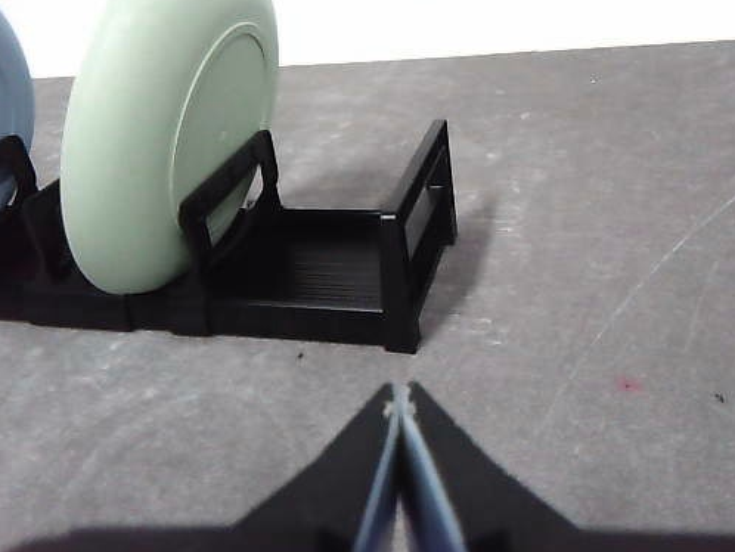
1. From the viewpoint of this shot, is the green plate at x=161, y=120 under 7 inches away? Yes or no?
no
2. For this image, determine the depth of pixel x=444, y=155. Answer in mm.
It's about 389 millimetres away.
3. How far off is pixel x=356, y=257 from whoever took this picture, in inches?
16.1 inches.
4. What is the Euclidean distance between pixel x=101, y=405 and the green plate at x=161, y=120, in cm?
Looks like 14.3 centimetres.
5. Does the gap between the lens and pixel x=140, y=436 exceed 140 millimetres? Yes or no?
yes
